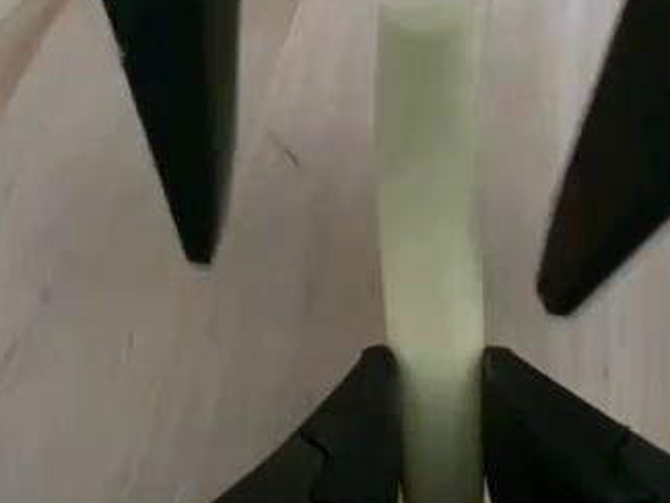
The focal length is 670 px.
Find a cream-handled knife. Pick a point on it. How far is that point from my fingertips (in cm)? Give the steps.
Where the fingertips would meet: at (436, 376), depth ≈ 10.9 cm
Cream-handled knife: at (427, 196), depth ≈ 11.2 cm
Forward = object depth − fingertip depth = 11.2 − 10.9 = 0.3 cm
Right of the fingertips ≈ -0.1 cm
Down from the fingertips ≈ -2.9 cm
Distance = √(forward² + right² + down²) = √(0.3² + (-0.1)² + (-2.9)²) = 2.9 cm
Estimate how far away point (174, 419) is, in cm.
11.4
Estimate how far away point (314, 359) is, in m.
0.12
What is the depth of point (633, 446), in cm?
7.1
